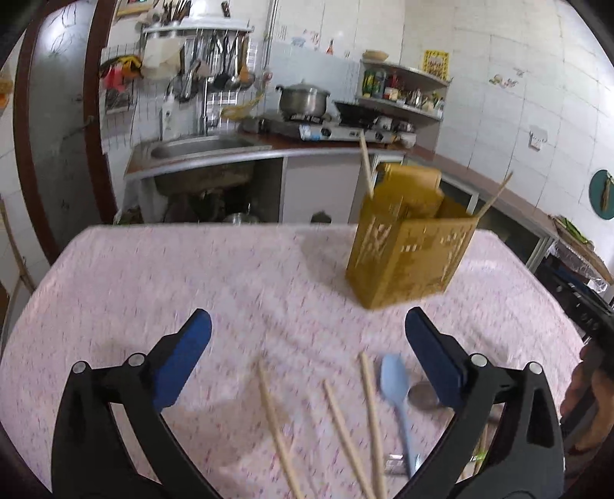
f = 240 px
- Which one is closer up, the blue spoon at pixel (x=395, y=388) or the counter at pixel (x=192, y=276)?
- The blue spoon is the nearer one.
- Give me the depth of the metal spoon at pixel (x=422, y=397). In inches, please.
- The camera is 7 in from the metal spoon at pixel (x=422, y=397).
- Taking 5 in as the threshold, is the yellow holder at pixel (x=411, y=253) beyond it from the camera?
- yes
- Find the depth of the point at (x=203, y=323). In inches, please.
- The depth is 4 in.
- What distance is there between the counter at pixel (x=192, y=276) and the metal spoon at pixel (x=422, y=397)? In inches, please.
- About 13 in, straight-line.
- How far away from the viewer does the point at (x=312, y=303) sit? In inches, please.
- Around 11 in.
